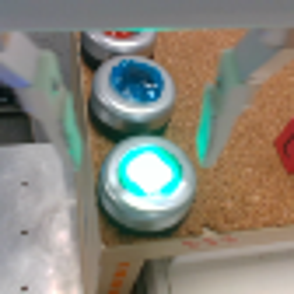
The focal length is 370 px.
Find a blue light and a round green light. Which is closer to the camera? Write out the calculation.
Blue light: pixel (131, 89), depth ~ 28.7 cm
Round green light: pixel (145, 176), depth ~ 24.6 cm
Comparison: 24.6 < 28.7
Answer: round green light
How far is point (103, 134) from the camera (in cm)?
30.4
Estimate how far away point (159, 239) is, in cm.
26.4
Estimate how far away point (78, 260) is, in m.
0.681
